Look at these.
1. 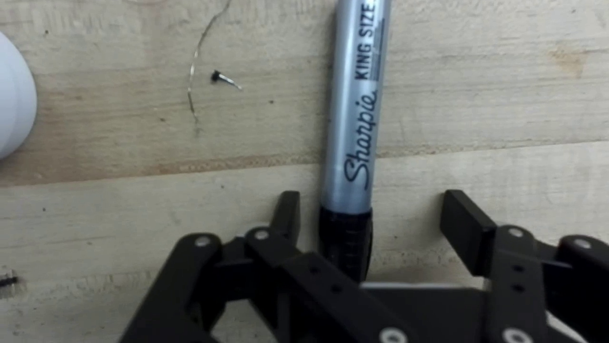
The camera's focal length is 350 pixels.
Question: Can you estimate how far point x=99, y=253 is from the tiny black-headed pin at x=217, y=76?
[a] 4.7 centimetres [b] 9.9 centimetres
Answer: b

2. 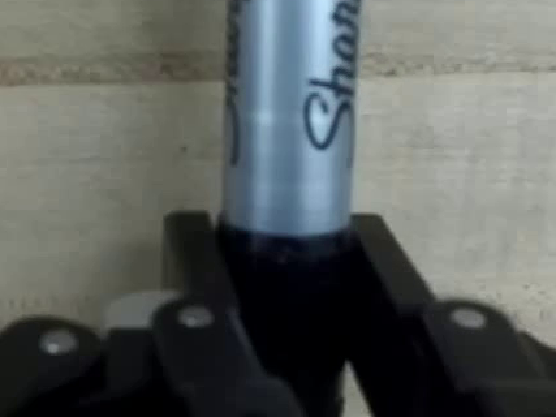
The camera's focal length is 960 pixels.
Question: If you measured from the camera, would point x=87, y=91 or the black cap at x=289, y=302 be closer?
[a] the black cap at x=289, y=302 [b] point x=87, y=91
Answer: a

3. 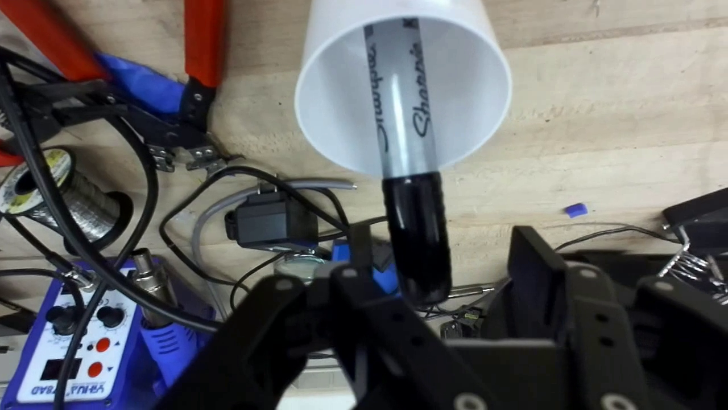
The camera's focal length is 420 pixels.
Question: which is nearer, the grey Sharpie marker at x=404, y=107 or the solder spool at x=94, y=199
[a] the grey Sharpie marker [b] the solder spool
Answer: a

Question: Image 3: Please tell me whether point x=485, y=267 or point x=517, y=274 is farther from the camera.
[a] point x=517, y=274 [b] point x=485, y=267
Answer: b

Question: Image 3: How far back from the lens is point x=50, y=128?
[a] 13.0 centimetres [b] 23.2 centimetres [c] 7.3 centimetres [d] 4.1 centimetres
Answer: b

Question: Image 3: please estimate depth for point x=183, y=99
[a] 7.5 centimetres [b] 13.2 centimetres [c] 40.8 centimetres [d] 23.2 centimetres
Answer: d

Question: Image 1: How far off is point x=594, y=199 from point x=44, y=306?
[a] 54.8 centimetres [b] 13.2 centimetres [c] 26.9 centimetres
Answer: c

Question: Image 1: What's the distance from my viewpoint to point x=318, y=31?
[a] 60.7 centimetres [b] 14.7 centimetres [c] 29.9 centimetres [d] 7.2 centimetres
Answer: b

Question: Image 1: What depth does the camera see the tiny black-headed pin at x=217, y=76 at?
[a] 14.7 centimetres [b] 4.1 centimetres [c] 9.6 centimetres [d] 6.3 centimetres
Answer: a

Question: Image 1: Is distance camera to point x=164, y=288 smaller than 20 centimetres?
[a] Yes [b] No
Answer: a

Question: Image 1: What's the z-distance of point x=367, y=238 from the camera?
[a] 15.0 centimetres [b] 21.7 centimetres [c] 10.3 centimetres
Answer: a

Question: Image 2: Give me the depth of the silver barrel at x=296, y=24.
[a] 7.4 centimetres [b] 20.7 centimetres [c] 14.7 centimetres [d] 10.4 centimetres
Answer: c

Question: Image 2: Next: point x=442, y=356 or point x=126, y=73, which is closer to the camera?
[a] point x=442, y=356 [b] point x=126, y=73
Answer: a

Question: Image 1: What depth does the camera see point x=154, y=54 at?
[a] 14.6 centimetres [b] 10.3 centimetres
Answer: a

